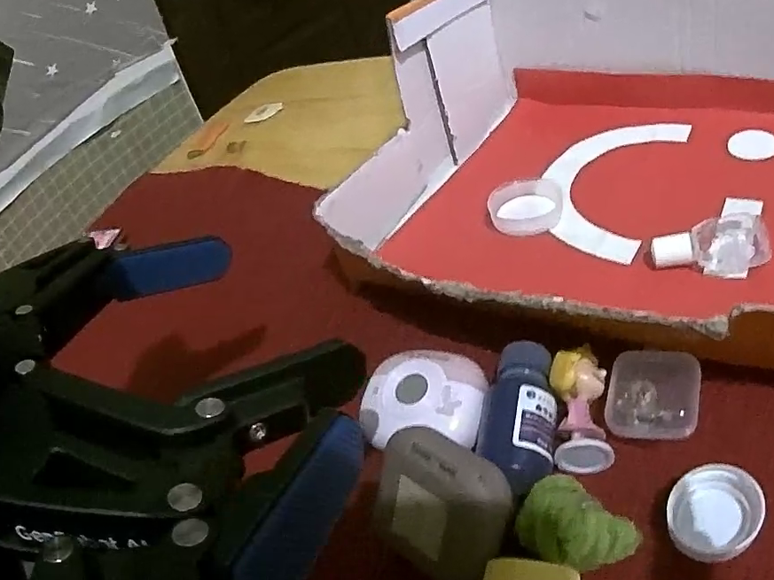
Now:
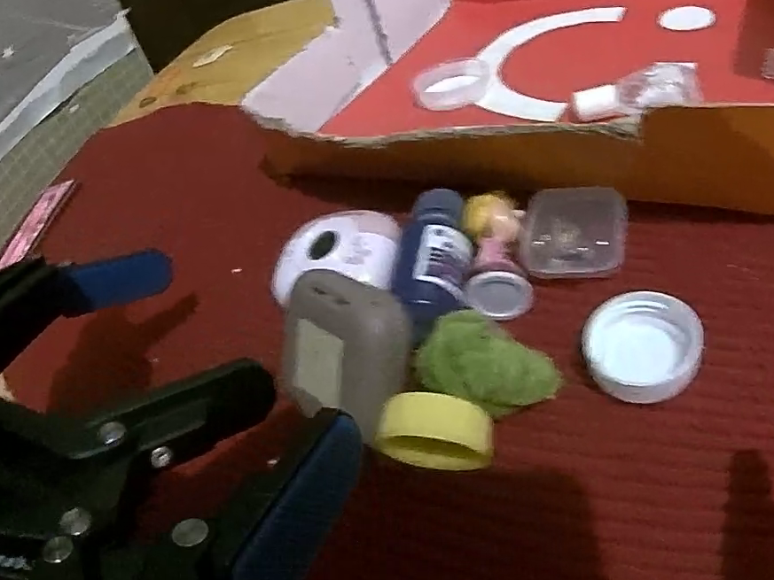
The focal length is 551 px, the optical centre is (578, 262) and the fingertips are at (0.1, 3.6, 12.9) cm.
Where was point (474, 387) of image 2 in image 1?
[570, 555]
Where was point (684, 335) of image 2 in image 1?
[749, 503]
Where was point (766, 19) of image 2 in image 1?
out of view
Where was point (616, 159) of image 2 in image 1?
[698, 338]
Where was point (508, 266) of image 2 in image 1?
[594, 430]
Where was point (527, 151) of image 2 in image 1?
[620, 328]
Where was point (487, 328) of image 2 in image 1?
[581, 501]
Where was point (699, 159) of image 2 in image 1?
[773, 343]
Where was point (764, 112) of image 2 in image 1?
out of view
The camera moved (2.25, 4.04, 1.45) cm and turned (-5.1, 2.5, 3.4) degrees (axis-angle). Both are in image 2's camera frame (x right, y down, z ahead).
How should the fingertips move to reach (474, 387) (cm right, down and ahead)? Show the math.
Match in image 1: (570, 555)
Lens distortion: too large to triangulate
Depth by eye ≈ 13.6 cm
Right of the camera = (x - centre x) * depth / focal length = (474 - 578) * 13.6 / 551 = -2.6 cm
Down from the camera = (y - centre y) * depth / focal length = (387 - 262) * 13.6 / 551 = 3.1 cm
From the fingertips = (right, down, depth) - fingertips = (-2.6, 3.1, 13.6) - (0.1, 3.6, 12.9) = (-2.7, -0.5, 0.7) cm
Between the fingers? maybe
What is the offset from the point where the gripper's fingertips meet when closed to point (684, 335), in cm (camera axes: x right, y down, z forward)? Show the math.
Match in image 1: (749, 503)
Lens distortion: too large to triangulate
Depth by eye ≈ 15.3 cm
Right of the camera = (x - centre x) * depth / focal length = (684 - 578) * 15.3 / 551 = 2.9 cm
Down from the camera = (y - centre y) * depth / focal length = (335 - 262) * 15.3 / 551 = 2.0 cm
From the fingertips = (right, down, depth) - fingertips = (2.9, 2.0, 15.3) - (0.1, 3.6, 12.9) = (2.8, -1.6, 2.4) cm
Between the fingers? no
